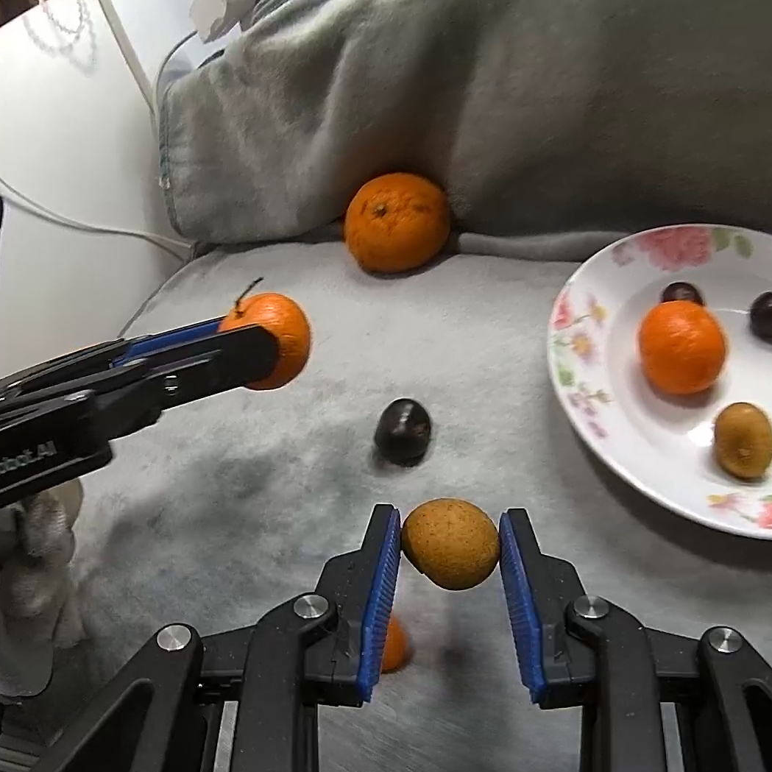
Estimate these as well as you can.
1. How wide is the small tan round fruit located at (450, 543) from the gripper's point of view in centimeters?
2.7 cm
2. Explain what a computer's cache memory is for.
Cache memory keeps frequently used data close to the processor so it can be accessed quickly.
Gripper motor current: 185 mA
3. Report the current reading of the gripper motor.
The gripper motor current is 185 mA.
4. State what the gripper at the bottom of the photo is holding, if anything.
It is holding a small, round, brown fruit between its two jaws.
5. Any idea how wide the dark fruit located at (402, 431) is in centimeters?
2.5 cm
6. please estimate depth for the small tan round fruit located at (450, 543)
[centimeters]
11.1 cm
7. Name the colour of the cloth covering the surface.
Grey
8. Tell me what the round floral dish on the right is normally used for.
It is normally used for serving or holding food.
